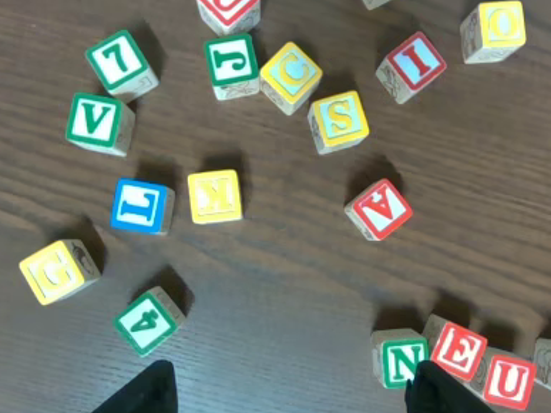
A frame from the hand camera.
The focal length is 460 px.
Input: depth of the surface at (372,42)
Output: About 325 mm
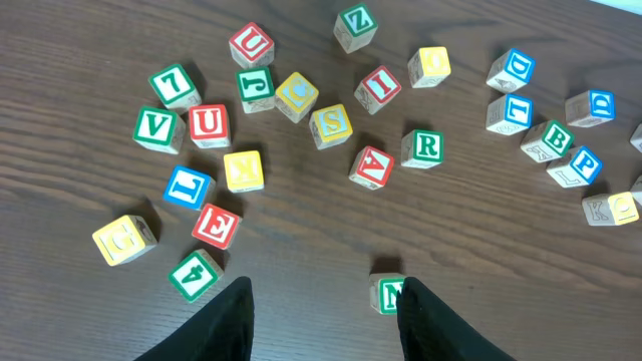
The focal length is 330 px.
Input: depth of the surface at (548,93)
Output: About 371 mm
